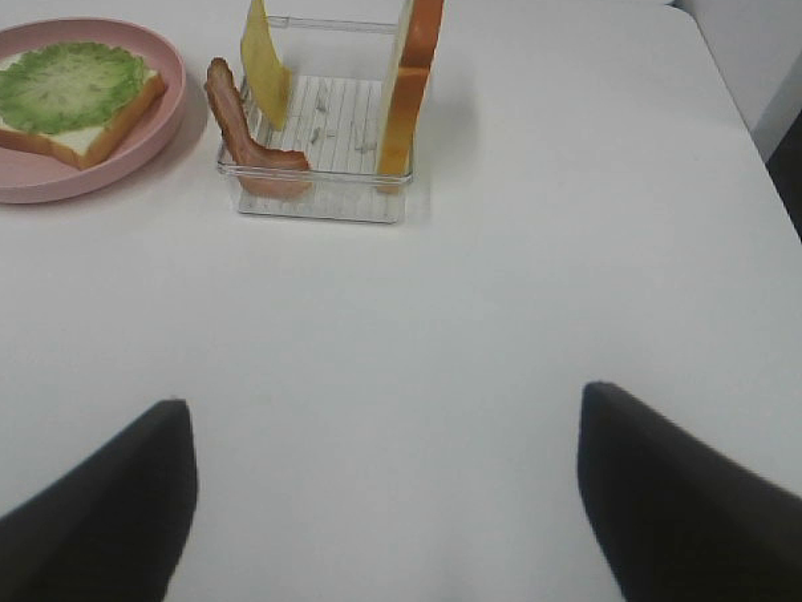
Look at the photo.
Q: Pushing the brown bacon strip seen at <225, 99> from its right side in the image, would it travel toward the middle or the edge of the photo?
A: the edge
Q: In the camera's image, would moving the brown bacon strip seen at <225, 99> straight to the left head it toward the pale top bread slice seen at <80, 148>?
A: yes
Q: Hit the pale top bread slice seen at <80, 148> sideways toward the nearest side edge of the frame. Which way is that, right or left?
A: left
